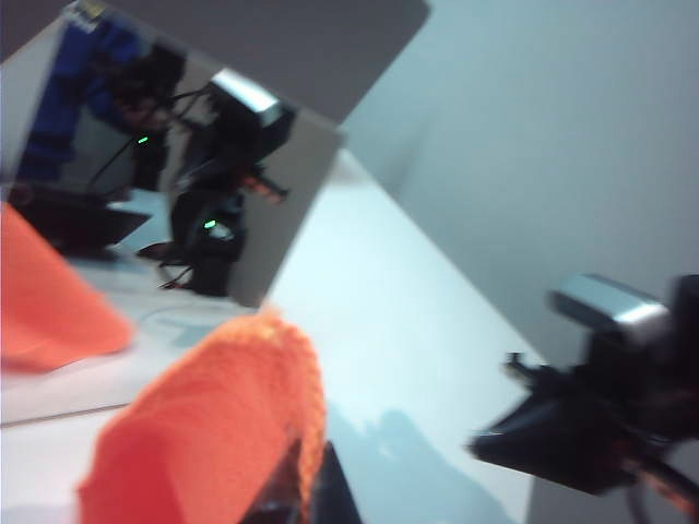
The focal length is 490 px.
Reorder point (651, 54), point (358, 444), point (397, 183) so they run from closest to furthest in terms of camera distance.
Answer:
point (358, 444)
point (651, 54)
point (397, 183)

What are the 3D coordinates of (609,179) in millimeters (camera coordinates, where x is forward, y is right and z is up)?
(1146, 577, 193)

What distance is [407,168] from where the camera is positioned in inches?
53.83

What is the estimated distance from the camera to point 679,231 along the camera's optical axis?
1100mm

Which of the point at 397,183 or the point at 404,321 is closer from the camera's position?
the point at 404,321

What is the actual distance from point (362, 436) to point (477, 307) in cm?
58.6

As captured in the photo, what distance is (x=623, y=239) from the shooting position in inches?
45.37

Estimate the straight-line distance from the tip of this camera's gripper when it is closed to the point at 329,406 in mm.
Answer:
409

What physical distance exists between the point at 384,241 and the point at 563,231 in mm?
535

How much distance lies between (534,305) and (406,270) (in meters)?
0.532

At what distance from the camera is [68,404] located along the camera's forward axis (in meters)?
0.312

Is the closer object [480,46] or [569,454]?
[569,454]

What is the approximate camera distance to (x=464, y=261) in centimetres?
133.2

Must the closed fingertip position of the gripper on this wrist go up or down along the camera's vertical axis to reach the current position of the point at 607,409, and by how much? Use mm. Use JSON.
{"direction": "down", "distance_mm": 51}

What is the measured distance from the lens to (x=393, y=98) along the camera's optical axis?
1354 millimetres

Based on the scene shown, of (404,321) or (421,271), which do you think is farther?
(421,271)

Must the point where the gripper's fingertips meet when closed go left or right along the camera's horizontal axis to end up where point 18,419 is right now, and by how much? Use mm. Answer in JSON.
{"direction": "left", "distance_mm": 190}

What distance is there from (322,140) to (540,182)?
3.266ft

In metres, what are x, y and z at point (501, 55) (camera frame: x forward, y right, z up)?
(1.209, 0.347, 0.506)

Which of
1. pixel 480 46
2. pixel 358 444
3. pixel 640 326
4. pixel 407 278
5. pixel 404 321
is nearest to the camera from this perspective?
pixel 640 326

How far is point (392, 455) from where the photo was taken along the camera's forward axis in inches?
19.81

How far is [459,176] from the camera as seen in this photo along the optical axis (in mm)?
1304

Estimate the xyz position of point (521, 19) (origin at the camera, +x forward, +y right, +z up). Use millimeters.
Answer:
(1176, 384, 577)

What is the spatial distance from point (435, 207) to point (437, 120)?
229 mm

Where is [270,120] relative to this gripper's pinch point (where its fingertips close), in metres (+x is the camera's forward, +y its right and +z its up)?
(0.208, -0.045, 0.125)

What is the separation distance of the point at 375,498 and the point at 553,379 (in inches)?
8.10

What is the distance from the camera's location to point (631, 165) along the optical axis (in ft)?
3.679
